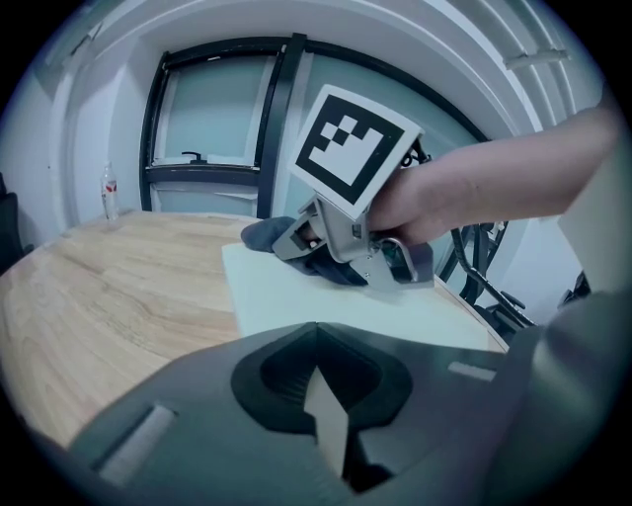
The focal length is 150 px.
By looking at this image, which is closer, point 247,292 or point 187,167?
point 247,292

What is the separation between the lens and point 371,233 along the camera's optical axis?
0.129 metres

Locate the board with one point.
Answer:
[296, 297]

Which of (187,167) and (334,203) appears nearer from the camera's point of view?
(334,203)

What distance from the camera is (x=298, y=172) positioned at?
11.1cm

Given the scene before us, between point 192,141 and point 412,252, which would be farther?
point 192,141

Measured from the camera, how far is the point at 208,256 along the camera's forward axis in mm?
269

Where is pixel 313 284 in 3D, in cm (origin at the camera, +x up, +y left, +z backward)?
(-3.9, 0.1, -17.1)

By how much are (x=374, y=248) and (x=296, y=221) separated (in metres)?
0.078

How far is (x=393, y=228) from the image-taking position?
12.8 centimetres

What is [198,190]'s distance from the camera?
0.768 meters

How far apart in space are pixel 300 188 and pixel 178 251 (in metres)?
0.752

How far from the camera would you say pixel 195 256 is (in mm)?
256

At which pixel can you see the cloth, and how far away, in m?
(258, 235), 0.195 m

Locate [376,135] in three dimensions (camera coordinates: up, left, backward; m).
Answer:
(0.075, -0.041, -0.080)

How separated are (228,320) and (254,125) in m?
0.975

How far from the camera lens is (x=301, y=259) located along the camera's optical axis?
173 millimetres

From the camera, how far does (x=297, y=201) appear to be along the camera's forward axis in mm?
900

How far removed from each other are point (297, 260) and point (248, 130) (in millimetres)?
938
